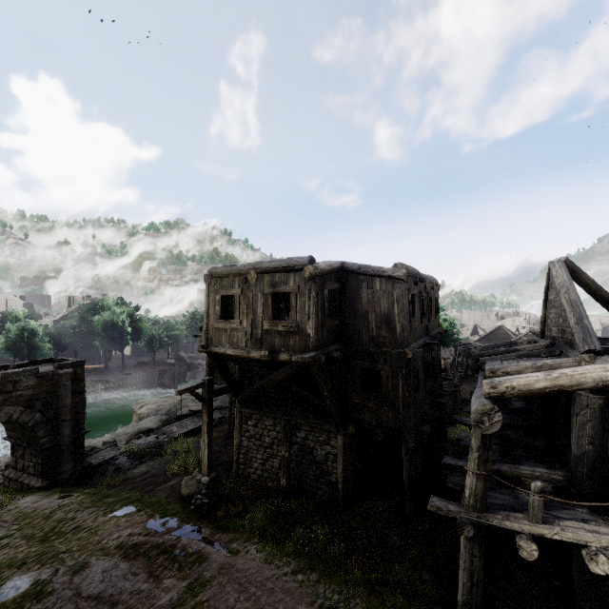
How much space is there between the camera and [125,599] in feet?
24.3

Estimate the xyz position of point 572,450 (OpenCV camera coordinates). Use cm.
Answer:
(641, 349, 728)

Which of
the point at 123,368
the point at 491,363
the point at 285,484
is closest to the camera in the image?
the point at 491,363

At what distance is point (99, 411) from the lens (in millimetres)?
36781

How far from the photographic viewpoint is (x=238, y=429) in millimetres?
13305

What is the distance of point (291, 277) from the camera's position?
984 centimetres

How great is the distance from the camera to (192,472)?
14320mm

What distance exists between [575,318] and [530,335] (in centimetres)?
8131

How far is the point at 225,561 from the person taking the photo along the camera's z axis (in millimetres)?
8336

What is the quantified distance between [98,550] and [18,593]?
1.77m

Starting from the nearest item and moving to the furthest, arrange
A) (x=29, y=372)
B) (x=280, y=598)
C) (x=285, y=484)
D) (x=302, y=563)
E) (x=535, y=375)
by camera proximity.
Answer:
(x=535, y=375)
(x=280, y=598)
(x=302, y=563)
(x=285, y=484)
(x=29, y=372)

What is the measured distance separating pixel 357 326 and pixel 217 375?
10.2 m

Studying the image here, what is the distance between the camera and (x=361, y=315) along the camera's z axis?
10984 millimetres

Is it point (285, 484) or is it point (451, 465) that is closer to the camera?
point (451, 465)

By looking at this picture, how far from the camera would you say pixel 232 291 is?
1095 cm

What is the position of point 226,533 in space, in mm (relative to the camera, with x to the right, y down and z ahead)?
(-2439, 7199, 9578)

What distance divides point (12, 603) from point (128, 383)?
149ft

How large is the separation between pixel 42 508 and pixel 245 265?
498 inches

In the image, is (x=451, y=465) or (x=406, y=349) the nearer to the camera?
(x=451, y=465)

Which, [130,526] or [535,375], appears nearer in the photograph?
[535,375]

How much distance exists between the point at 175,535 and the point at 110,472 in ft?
25.4

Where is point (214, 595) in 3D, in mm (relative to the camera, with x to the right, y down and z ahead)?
(-2174, 7030, 7363)

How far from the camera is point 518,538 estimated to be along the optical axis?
225 inches
